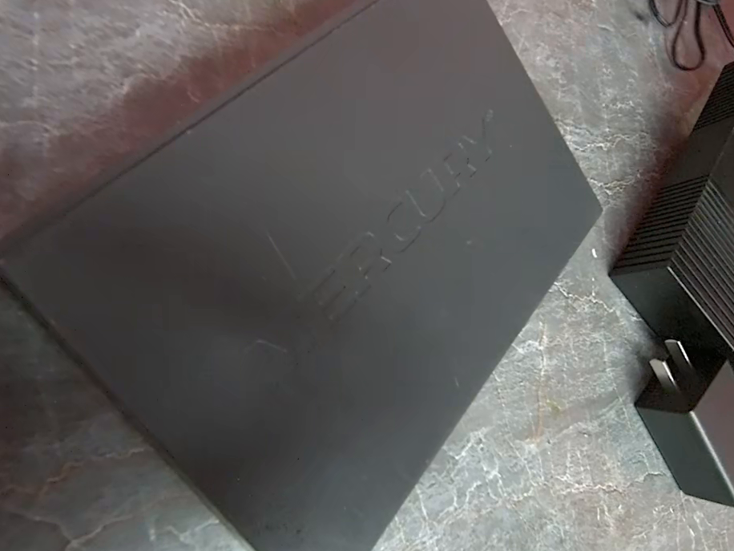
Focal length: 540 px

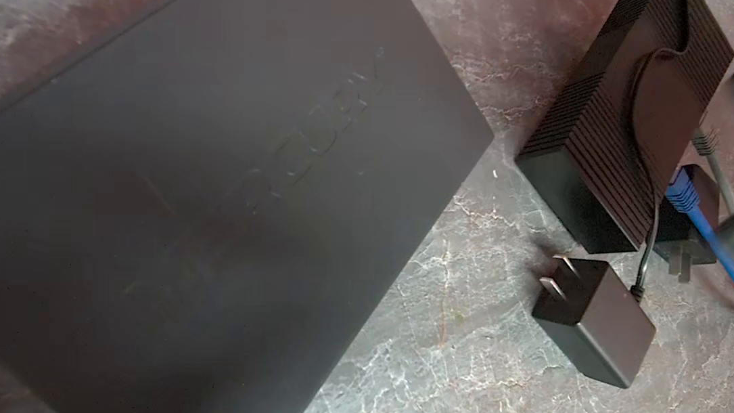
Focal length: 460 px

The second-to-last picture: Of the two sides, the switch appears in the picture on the right.
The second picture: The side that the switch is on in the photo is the left.
